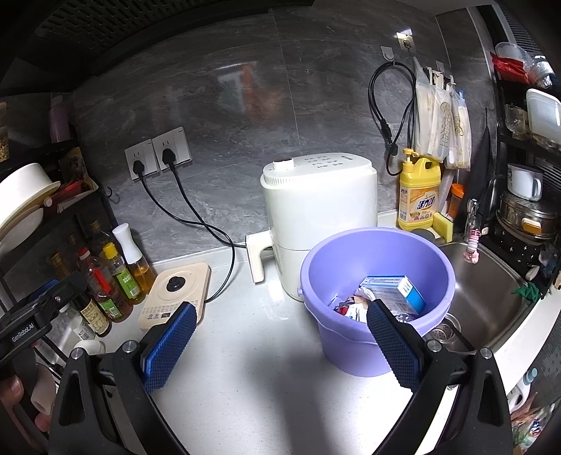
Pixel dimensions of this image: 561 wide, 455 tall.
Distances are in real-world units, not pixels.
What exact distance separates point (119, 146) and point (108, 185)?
116 mm

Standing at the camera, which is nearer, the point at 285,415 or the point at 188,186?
the point at 285,415

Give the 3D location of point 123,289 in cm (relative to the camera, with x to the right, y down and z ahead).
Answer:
(-43.8, 13.9, 47.2)

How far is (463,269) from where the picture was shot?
0.48 meters

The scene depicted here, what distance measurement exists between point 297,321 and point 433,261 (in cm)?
26.6

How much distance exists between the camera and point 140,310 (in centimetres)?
47.5

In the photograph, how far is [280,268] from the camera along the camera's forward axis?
1.449 feet

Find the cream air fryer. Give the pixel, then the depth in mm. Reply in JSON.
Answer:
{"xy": [317, 213], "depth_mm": 320}

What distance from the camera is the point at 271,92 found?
41.4 centimetres

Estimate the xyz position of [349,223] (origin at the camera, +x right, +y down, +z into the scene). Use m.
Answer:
(0.109, -0.027, 0.331)

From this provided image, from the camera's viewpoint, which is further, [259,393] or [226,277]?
[226,277]

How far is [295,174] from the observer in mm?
314

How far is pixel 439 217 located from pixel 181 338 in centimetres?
68.3

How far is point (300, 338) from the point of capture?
358 mm

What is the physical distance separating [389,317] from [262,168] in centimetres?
47.7

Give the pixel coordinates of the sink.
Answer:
(491, 296)

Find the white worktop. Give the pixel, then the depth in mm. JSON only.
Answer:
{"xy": [253, 378], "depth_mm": 298}

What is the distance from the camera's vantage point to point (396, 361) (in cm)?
7.0

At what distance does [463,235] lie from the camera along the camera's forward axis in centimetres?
48.2

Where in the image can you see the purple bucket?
(377, 296)

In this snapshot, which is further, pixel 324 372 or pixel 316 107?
pixel 316 107
